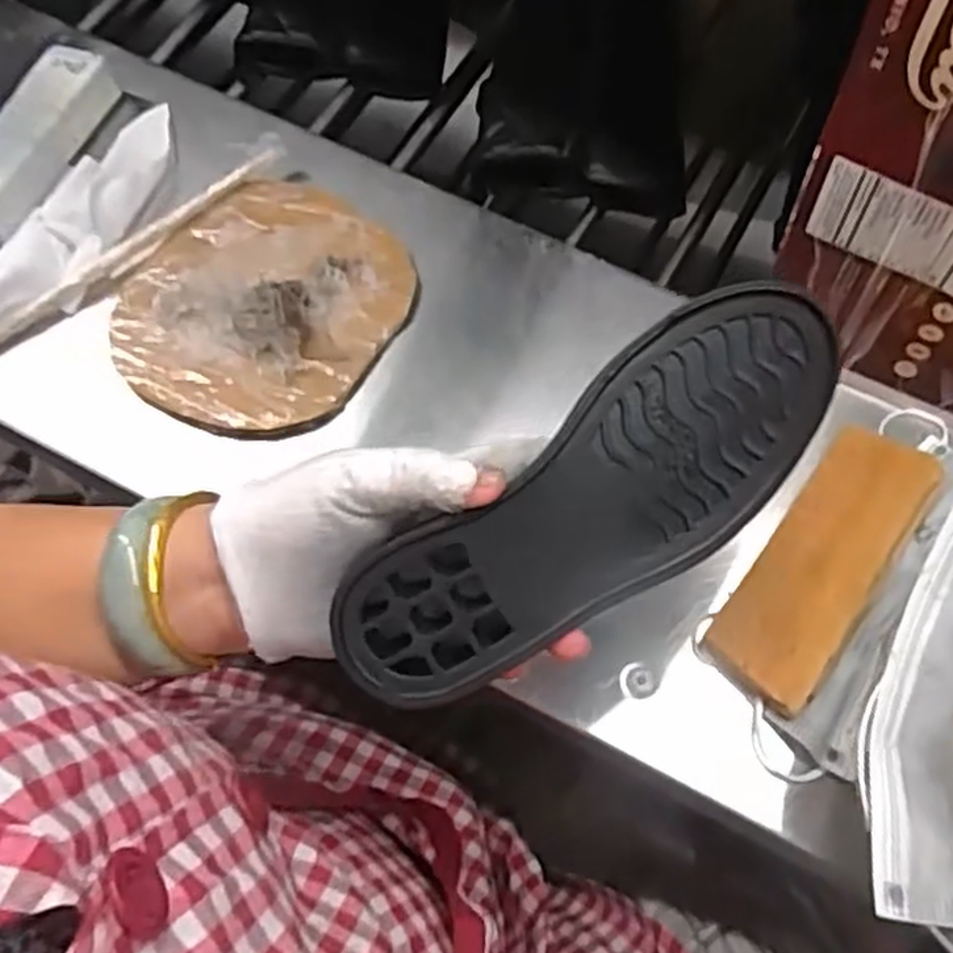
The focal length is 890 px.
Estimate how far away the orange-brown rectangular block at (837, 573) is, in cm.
43.1
